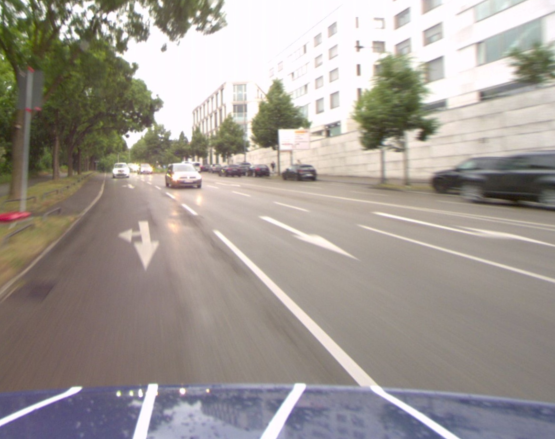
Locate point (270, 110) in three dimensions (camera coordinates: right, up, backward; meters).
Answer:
(-1.15, 10.75, -43.59)

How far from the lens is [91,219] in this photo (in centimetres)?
1190

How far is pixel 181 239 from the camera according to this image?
957cm

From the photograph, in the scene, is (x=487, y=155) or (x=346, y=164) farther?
(x=346, y=164)

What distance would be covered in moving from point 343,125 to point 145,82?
34060 mm

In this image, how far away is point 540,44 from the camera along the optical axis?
29.1 metres

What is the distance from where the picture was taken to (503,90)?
3637cm

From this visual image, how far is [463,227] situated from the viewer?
1212 cm

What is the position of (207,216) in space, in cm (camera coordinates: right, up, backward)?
(-224, 8, -1331)

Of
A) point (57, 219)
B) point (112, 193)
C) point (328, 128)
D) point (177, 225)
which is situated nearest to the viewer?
point (57, 219)

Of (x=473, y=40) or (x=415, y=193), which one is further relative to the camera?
(x=473, y=40)

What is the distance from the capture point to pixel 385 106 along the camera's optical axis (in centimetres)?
2860

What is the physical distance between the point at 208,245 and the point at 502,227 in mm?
7625

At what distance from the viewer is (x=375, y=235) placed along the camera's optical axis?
10.4m

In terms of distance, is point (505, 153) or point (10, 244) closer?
point (10, 244)

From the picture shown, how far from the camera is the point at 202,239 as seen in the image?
953 cm

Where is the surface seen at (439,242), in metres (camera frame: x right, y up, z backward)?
(2.92, -0.39, -9.95)

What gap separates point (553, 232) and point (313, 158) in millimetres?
41223

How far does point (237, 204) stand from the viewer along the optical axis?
1685cm

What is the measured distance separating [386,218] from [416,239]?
344cm

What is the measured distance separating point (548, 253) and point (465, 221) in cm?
449

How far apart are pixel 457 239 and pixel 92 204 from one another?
11.7m

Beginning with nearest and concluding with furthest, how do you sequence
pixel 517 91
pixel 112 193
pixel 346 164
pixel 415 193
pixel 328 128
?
pixel 112 193, pixel 415 193, pixel 517 91, pixel 346 164, pixel 328 128
